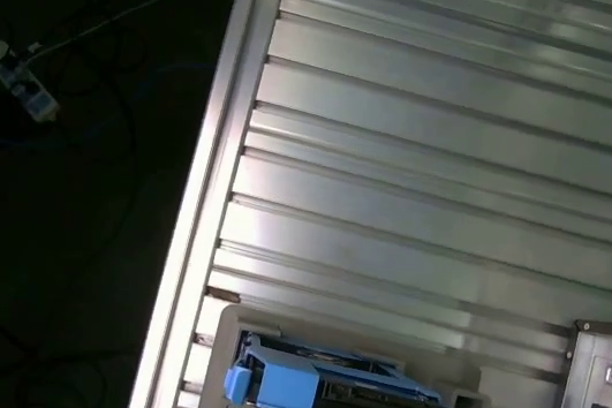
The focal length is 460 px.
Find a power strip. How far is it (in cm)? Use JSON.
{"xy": [9, 69], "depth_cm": 117.1}
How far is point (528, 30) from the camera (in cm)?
38.6
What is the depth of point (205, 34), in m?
1.224
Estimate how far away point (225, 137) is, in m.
0.380
